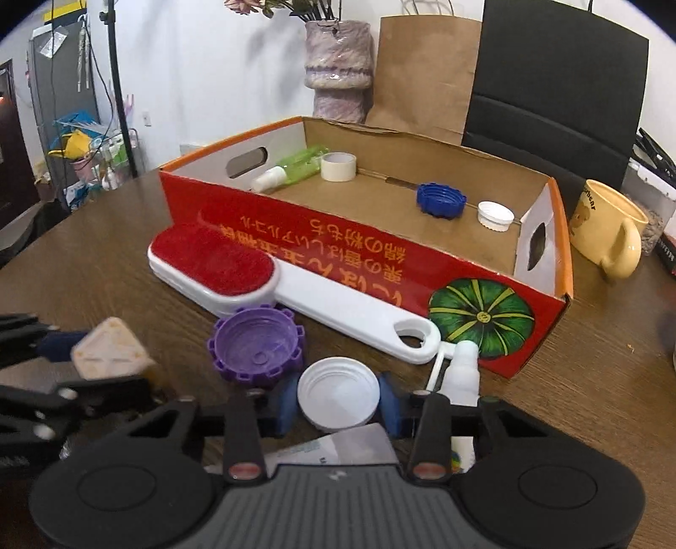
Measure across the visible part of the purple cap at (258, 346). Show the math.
True size ~ 5.4 cm
Edge pixels: (214, 365), (302, 328)
Size in the image = sqrt((302 - 214)**2 + (365 - 328)**2) = 95 px
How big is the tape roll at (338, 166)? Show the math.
True size ~ 4.4 cm
Edge pixels: (320, 167), (356, 167)
Size in the image = 356 - 320 = 36 px
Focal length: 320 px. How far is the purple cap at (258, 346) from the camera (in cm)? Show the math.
Depth = focal length * true size / size in the image = 320 * 5.4 / 95 = 18.2 cm
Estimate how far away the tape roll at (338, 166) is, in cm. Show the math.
Depth = focal length * true size / size in the image = 320 * 4.4 / 36 = 39.1 cm
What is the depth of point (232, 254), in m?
0.212
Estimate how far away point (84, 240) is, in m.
0.294
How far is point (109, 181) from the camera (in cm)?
133.8
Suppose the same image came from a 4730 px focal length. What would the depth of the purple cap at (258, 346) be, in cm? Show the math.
Depth = focal length * true size / size in the image = 4730 * 5.4 / 95 = 268.9 cm
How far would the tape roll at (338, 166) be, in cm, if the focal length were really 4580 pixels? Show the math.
Depth = focal length * true size / size in the image = 4580 * 4.4 / 36 = 559.8 cm
